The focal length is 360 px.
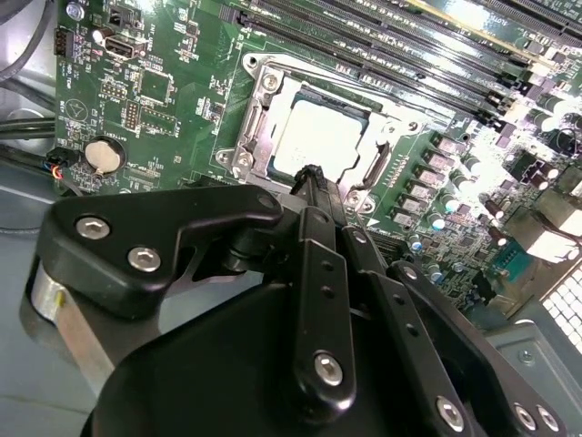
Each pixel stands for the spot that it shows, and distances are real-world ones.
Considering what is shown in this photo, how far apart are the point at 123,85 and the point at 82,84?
2.3cm

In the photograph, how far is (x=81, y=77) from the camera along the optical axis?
7.58 inches

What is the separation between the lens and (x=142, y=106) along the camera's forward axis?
0.657 ft

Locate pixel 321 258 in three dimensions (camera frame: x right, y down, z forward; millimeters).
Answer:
(8, 11, 96)

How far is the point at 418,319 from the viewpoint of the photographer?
0.301ft

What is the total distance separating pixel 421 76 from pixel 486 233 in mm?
119

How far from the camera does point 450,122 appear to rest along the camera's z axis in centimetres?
20.1

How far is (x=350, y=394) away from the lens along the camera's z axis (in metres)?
0.06

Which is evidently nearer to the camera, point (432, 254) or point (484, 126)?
point (484, 126)

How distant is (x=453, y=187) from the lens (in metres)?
0.22

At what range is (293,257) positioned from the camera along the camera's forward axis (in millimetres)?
102

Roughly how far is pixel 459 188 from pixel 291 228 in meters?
0.14

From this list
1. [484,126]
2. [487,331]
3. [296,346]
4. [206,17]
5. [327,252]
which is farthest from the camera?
[487,331]

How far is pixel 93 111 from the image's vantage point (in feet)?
0.66

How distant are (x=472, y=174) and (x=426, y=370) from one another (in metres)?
0.17

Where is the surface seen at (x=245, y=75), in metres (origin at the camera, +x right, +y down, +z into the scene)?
(-0.024, -0.074, 0.190)

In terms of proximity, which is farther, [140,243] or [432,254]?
[432,254]

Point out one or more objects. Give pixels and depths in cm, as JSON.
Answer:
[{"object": "cpu", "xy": [318, 136], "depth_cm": 19.8}]
